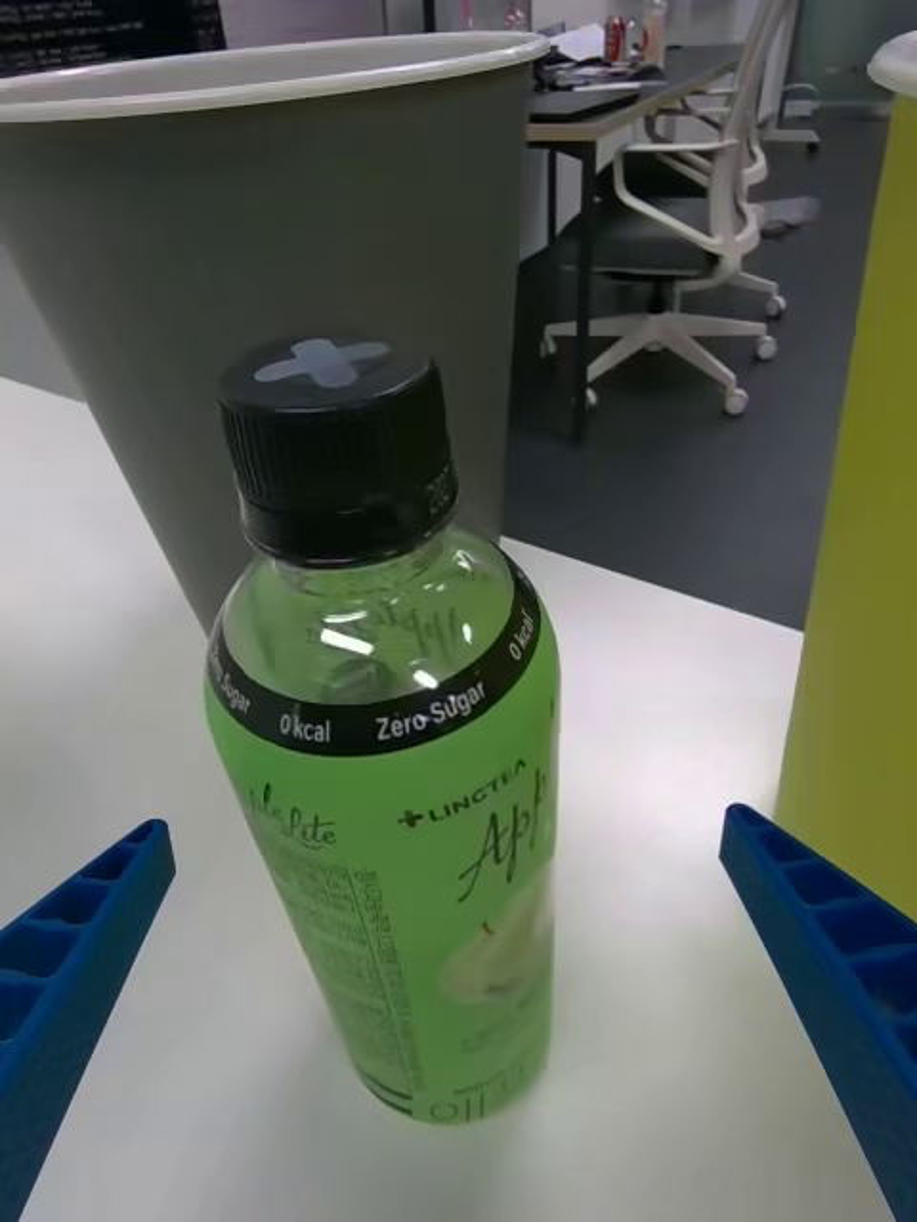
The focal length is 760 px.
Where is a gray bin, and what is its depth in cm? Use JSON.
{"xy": [151, 231], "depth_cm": 20.8}
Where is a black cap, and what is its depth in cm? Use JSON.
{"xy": [329, 451], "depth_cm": 9.2}
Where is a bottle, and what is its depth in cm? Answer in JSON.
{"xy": [383, 711], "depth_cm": 10.7}
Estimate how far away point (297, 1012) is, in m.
0.236
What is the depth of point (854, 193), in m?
3.857
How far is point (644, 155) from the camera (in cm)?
176.4
